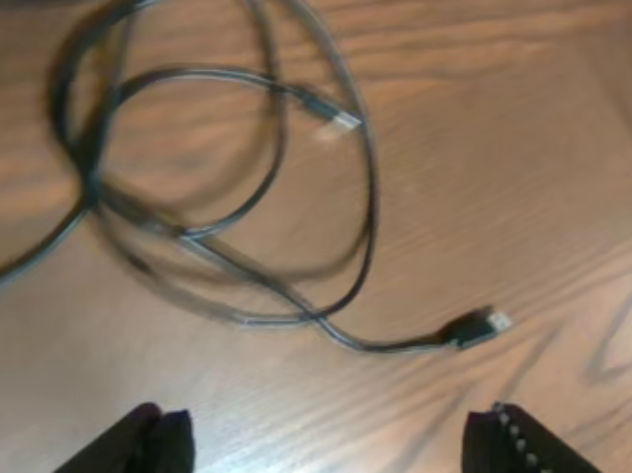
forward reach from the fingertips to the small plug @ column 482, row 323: 232 millimeters.
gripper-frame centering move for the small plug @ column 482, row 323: 95 millimeters right and 140 millimeters down.
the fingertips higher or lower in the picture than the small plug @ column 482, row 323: Lower.
